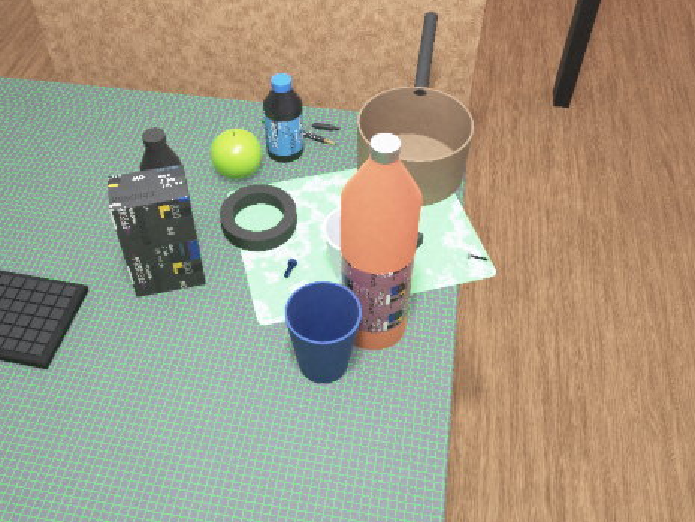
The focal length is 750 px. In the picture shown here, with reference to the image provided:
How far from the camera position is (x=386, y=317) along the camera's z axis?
3.004 feet

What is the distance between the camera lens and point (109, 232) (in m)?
1.087

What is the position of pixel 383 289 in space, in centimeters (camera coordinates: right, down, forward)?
(4.1, 3.2, 87.0)

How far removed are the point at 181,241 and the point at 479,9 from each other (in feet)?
2.463

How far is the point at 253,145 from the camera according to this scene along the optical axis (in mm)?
1122

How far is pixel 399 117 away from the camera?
120.2cm

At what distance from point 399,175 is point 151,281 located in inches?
15.85

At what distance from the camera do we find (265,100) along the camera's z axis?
112.4cm

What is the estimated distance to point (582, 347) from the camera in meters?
1.881

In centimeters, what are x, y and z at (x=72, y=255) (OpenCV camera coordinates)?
(-39.5, -0.8, 105.8)

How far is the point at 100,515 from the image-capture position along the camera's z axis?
2.699 ft

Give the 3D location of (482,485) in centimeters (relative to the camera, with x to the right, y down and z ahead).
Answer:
(28.6, 47.9, 165.1)

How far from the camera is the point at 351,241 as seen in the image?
82.4 centimetres

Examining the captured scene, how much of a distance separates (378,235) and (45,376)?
46.7 cm

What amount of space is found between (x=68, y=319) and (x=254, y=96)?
774 mm

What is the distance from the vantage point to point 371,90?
1539 mm
